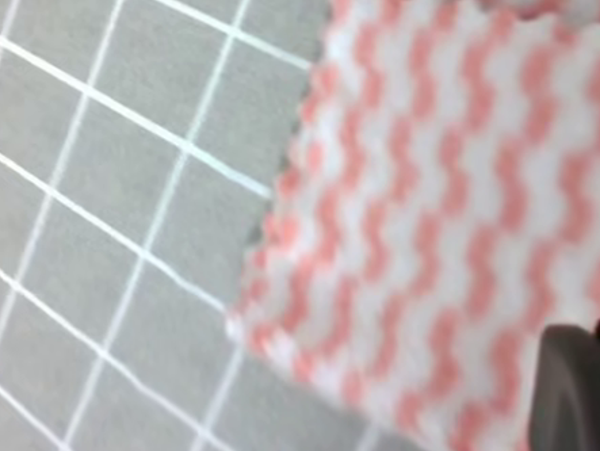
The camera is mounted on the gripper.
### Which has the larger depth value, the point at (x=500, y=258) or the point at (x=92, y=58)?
point at (x=92, y=58)

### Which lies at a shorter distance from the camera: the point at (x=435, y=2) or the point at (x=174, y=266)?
point at (x=435, y=2)

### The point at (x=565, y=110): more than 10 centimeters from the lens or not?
yep

